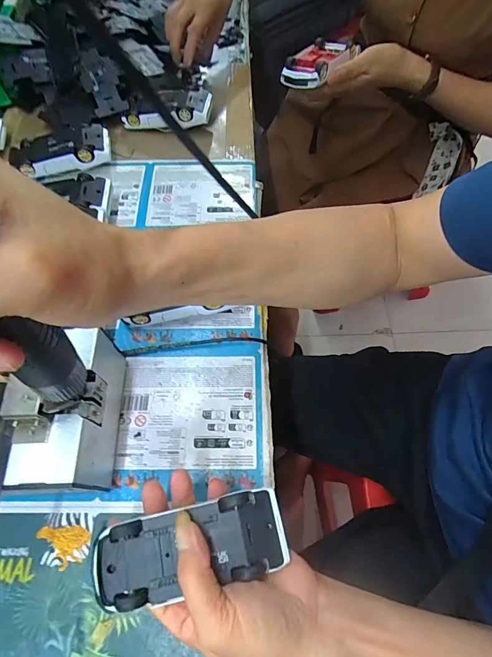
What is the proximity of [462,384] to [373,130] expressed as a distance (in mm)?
468

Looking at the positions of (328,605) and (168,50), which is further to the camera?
(168,50)

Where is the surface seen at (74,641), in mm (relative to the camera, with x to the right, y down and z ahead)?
(-129, 236, 277)

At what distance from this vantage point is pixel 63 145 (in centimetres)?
47.3

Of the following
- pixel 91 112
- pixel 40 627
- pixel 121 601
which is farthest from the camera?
pixel 91 112

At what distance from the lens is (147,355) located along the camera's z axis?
0.38 meters

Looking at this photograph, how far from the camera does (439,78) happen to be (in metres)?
0.47

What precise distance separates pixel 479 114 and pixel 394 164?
0.17 metres

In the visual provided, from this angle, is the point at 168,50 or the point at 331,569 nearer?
the point at 331,569

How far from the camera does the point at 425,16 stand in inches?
17.78

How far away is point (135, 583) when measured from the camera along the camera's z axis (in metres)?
0.24

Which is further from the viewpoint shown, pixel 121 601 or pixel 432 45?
pixel 432 45

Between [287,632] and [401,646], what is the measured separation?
0.282 ft

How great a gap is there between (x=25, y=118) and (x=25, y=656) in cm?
65.3

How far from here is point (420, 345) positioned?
4.118ft

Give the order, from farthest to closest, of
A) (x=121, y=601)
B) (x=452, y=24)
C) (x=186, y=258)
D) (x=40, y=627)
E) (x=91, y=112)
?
(x=91, y=112) → (x=452, y=24) → (x=40, y=627) → (x=121, y=601) → (x=186, y=258)

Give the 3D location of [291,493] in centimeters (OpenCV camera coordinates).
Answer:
(9.5, 34.4, 76.8)

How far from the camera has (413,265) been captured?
0.30 m

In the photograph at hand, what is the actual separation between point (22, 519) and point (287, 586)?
0.23m

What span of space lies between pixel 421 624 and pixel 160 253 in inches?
12.03

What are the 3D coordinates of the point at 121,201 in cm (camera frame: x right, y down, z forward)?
(-16.2, -16.5, 47.8)

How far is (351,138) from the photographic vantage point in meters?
0.69

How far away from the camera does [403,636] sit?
0.817 feet
